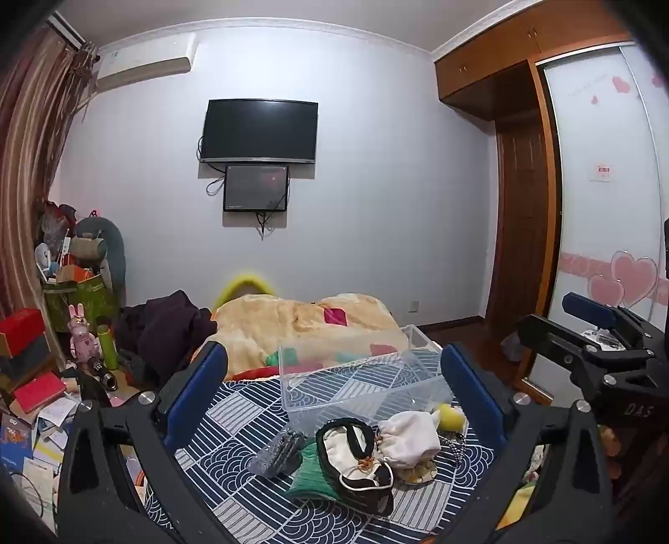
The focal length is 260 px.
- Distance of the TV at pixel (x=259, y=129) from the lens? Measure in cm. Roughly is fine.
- 137 cm.
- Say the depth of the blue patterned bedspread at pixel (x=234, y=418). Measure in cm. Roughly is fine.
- 33 cm.
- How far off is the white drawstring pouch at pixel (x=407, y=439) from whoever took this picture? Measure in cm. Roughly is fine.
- 24 cm.
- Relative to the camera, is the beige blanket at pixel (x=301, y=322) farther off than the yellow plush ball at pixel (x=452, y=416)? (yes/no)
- Yes.
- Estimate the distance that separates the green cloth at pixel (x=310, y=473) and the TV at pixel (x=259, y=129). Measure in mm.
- 1647 mm.
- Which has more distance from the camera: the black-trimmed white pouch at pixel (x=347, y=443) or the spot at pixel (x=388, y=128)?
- The spot at pixel (x=388, y=128).
